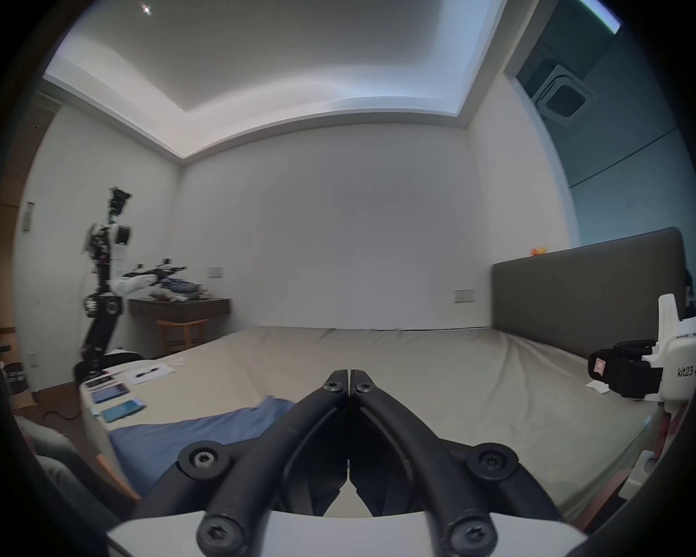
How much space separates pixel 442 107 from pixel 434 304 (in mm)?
1859

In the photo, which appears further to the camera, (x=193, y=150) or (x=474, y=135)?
(x=193, y=150)

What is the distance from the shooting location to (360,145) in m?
1.636

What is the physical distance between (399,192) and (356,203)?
0.368 meters

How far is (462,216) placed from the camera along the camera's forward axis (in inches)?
59.96

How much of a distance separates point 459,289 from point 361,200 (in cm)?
105.4

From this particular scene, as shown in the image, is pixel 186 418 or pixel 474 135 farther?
pixel 474 135

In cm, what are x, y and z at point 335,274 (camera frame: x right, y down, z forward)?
(-9.3, -2.9, 162.4)

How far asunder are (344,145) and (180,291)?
190.7 centimetres

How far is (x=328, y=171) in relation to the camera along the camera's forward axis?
5.443 feet

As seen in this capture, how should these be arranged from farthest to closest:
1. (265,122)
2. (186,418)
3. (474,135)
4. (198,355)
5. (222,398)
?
(265,122)
(474,135)
(198,355)
(222,398)
(186,418)

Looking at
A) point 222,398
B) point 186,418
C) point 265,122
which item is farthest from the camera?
point 265,122

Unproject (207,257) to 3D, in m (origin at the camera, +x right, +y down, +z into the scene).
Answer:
(-1.388, -0.211, 1.778)

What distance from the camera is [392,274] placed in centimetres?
157.5

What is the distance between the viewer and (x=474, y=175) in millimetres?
1517

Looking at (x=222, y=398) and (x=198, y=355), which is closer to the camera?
(x=222, y=398)

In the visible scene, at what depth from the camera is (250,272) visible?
1713 millimetres

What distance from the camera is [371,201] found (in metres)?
1.610

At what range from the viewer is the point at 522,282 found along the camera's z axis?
102.2 cm

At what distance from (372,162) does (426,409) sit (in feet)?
5.802

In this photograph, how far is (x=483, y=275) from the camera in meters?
1.484

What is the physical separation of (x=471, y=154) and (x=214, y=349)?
8.271 ft

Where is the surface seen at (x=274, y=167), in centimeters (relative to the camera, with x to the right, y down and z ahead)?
(-68.3, -103.3, 171.9)
